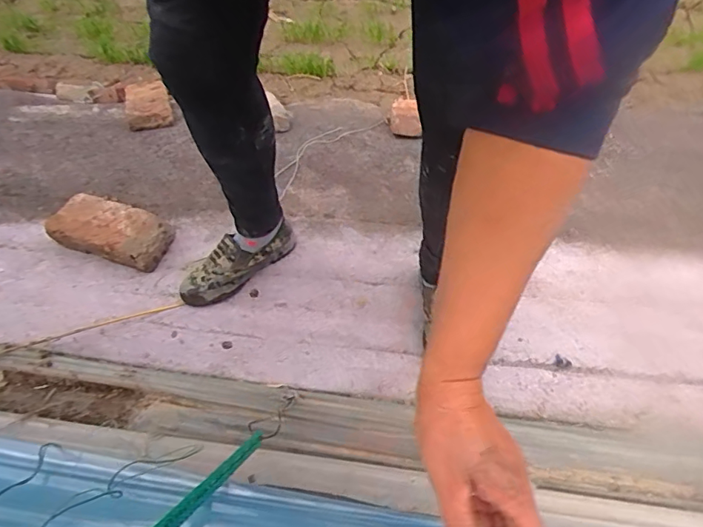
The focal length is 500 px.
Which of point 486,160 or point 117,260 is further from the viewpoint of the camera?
point 117,260

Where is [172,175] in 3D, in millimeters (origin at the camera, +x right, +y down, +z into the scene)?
(-410, -202, 1142)

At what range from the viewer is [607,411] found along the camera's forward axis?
0.714 m

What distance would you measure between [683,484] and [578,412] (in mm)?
141

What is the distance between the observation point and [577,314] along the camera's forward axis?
84.4cm

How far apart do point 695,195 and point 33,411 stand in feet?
4.079

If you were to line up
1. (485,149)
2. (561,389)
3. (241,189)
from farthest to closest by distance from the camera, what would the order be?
(241,189) → (561,389) → (485,149)

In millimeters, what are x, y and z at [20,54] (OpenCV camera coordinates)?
(-1304, -824, 1967)

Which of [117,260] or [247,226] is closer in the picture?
[247,226]

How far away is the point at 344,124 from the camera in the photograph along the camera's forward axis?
4.179ft

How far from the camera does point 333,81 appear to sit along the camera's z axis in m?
1.707

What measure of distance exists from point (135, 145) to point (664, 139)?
123.4 cm

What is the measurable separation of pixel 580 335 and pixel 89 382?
77.7cm

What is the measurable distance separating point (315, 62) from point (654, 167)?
1153 mm

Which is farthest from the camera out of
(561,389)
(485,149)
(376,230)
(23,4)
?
(23,4)

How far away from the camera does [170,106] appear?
1.314 m

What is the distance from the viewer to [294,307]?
2.913 ft

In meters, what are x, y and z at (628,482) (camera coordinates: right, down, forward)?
(0.344, 0.273, 0.622)

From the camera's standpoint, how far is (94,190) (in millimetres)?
1126

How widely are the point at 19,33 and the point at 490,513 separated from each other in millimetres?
2472

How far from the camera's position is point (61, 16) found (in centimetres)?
214.1

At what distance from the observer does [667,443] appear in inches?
26.39

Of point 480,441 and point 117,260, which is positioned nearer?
point 480,441
